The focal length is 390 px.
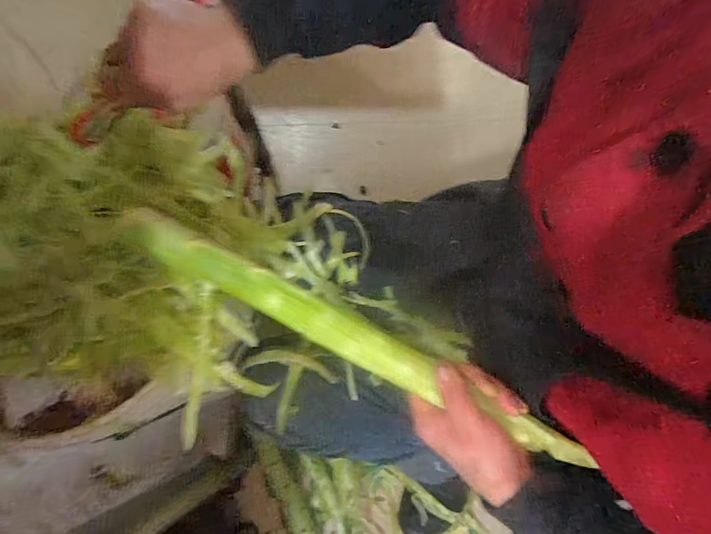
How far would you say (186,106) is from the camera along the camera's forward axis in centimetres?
35.8

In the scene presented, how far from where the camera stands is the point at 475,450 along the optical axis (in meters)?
0.307

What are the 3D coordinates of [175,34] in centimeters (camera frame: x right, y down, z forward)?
(-14.4, -18.6, 31.5)

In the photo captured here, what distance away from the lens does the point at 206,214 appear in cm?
36.6

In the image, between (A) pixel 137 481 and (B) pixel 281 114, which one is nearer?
(A) pixel 137 481

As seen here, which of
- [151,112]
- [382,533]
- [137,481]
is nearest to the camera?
[151,112]

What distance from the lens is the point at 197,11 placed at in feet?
1.077

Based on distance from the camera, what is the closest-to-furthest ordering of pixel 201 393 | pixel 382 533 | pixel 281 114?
pixel 201 393, pixel 382 533, pixel 281 114

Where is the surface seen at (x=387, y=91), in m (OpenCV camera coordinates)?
(0.086, -0.481, 1.077)

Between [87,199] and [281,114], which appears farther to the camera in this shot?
[281,114]

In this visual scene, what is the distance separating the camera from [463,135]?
1.046 m

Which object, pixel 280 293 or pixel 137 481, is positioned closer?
pixel 280 293

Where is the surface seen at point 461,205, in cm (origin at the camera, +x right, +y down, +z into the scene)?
(12.6, -7.3, 47.0)

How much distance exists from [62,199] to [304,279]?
244 millimetres

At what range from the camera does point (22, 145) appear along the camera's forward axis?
36.3 cm

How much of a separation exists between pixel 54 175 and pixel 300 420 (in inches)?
13.92

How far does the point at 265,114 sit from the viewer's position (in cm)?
100.4

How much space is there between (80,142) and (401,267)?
13.62 inches

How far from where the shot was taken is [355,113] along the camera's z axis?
104.8 centimetres

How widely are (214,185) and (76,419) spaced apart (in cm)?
23.3

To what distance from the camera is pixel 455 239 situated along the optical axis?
0.464 m

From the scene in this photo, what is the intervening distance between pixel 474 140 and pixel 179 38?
871 mm

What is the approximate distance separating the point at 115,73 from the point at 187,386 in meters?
0.261
